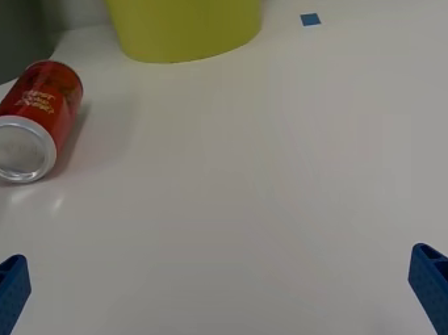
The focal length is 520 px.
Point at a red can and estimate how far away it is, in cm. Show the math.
Location: (30, 128)
Edge pixels: (0, 105), (66, 138)
Size in the image = √((66 - 0)² + (138 - 105)²) = 74 px
True size ≈ 4.9 cm
Depth = focal length × true size / size in the image = 520 × 4.9 / 74 = 34.4 cm
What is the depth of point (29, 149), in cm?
34.3
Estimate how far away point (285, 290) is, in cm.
24.4
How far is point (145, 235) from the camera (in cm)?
29.3
